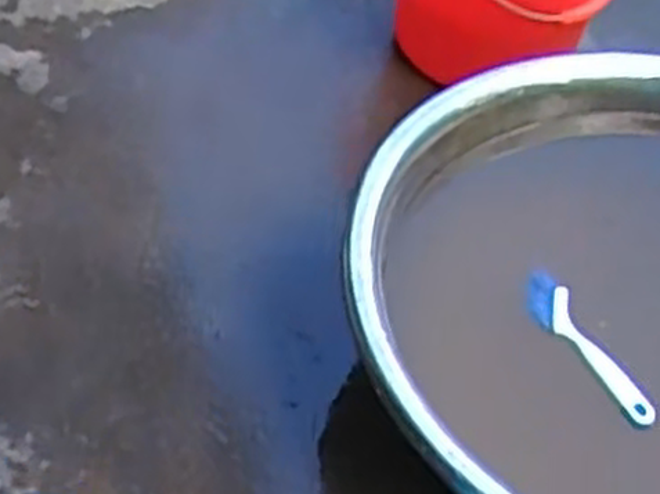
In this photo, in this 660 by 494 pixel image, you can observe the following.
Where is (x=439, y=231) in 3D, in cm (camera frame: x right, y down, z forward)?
(10.7, -1.4, 105.3)

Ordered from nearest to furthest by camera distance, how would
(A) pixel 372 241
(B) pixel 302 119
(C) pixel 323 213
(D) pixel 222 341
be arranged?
(A) pixel 372 241, (D) pixel 222 341, (C) pixel 323 213, (B) pixel 302 119

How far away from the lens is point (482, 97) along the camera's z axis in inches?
42.83

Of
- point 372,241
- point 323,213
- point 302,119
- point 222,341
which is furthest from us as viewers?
point 302,119

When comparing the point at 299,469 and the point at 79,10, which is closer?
the point at 299,469

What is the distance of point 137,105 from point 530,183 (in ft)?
1.713

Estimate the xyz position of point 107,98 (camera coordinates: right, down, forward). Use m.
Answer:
(-0.272, -0.179, 1.338)

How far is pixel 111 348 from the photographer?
3.525 ft

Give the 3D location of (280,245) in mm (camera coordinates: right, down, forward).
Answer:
(-54, -1, 1181)

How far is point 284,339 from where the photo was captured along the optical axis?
108.4 centimetres

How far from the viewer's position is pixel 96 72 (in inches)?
53.65

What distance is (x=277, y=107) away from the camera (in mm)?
1367

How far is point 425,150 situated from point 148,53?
1.666 ft

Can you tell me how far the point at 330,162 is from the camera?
4.241 feet

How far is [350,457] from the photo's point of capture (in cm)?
101.0

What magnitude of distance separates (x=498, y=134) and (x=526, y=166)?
43 mm

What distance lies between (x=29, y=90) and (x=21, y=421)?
46.2 centimetres

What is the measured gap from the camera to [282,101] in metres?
1.372

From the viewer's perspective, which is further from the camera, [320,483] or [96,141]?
[96,141]

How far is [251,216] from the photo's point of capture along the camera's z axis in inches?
48.09

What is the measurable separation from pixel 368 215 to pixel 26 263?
0.394 m

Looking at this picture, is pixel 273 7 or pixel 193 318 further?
pixel 273 7

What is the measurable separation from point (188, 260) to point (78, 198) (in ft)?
0.493
